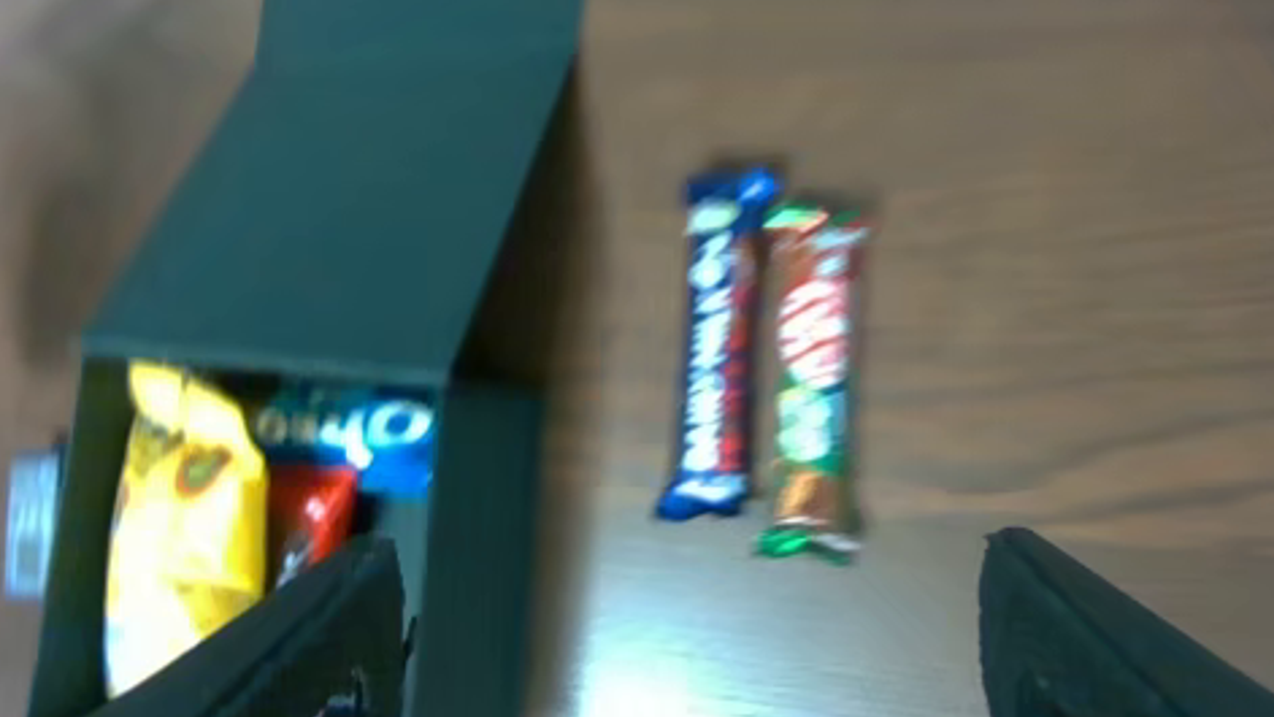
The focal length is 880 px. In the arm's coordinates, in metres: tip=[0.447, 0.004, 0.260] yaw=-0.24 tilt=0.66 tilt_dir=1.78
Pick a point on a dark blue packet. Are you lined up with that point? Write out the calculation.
Dark blue packet: pixel (707, 485)
Where the gripper would land if lowered vertically: (902, 470)
Error right in the picture ≈ -0.075 m
Error up in the picture ≈ -0.007 m
Picture right, in the arm's axes = (cos(yaw), sin(yaw)) = (cos(-0.24), sin(-0.24)) = (0.971, -0.238)
Picture up, in the arm's axes = (-sin(yaw), cos(yaw)) = (0.238, 0.971)
Move = error right × picture right + error up × picture up = -0.075 × (0.971, -0.238) + (-0.007) × (0.238, 0.971) = (-0.074, 0.011) m
Goal = tip + move = (0.447, 0.004) + (-0.074, 0.011) = (0.373, 0.015) m
Length of the move = √((-0.074)² + 0.011²) = 0.075 m
Lined up (within 0.02 m)? 0.075 ≥ 0.02, so no
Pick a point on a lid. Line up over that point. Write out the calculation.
Lid: pixel (312, 263)
Where the gripper would land if lowered vertically: (902, 470)
Error right in the picture ≈ -0.244 m
Error up in the picture ≈ 0.087 m
Picture right, in the arm's axes = (cos(yaw), sin(yaw)) = (cos(-0.24), sin(-0.24)) = (0.971, -0.238)
Picture up, in the arm's axes = (-sin(yaw), cos(yaw)) = (0.238, 0.971)
Move = error right × picture right + error up × picture up = -0.244 × (0.971, -0.238) + 0.087 × (0.238, 0.971) = (-0.216, 0.143) m
Goal = tip + move = (0.447, 0.004) + (-0.216, 0.143) = (0.231, 0.147) m
Length of the move = √((-0.216)² + 0.143²) = 0.259 m
Lined up to begin with (within 0.02 m)? 0.259 ≥ 0.02, so no
